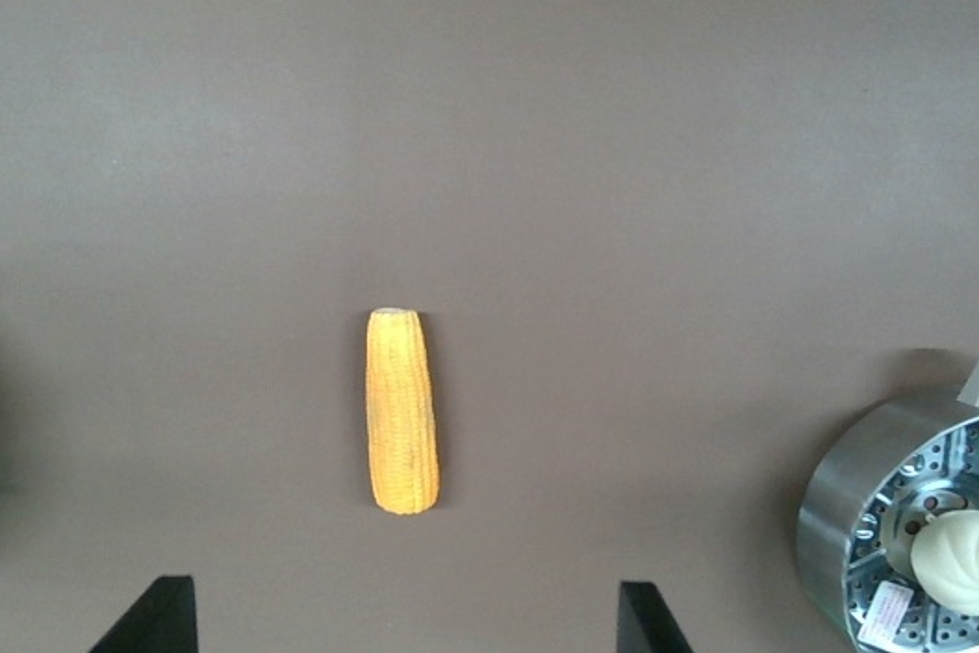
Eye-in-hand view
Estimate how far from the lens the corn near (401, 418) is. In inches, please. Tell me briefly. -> From where the picture was taken, the corn near (401, 418) is about 20.5 in away.
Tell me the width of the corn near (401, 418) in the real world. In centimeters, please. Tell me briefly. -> Edge to edge, the corn near (401, 418) spans 4.7 cm.
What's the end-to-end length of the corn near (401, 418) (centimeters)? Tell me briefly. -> The longest side of the corn near (401, 418) is approximately 15.3 cm.
